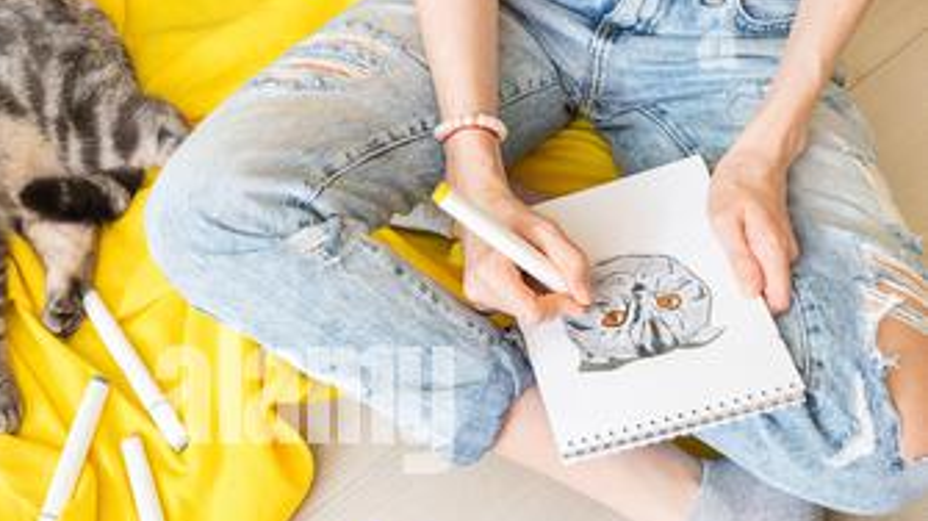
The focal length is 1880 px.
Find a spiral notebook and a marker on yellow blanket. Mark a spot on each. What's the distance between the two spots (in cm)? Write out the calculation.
Spiral notebook: pixel (655, 322), depth ≈ 115.2 cm
Marker on yellow blanket: pixel (67, 466), depth ≈ 130.2 cm
Gap in the image plane ≈ 38.9 cm
Depth gap = 130.2 - 115.2 = 15.0 cm
Distance = √(gap in the image plane² + depth gap²) = √(38.9² + 15.0²) = 41.7 cm
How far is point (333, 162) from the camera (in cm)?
116.1
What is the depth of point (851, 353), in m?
1.124
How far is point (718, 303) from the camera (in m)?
1.148
